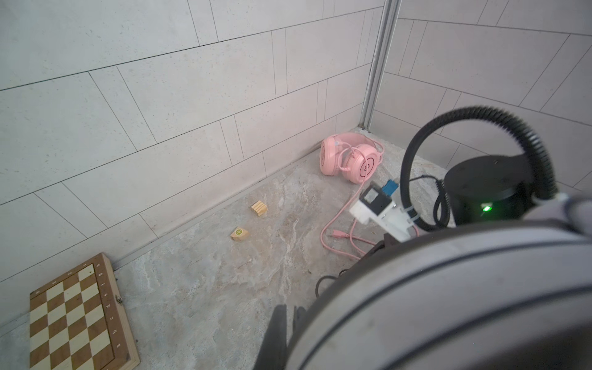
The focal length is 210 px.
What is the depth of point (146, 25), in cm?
32.1
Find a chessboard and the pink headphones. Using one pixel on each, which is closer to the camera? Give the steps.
Chessboard: pixel (81, 332), depth ≈ 34.5 cm
Pink headphones: pixel (360, 163), depth ≈ 52.4 cm
Compare the depths: 34.5 < 52.4
Closer: chessboard
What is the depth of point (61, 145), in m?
0.329
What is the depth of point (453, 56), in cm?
54.3
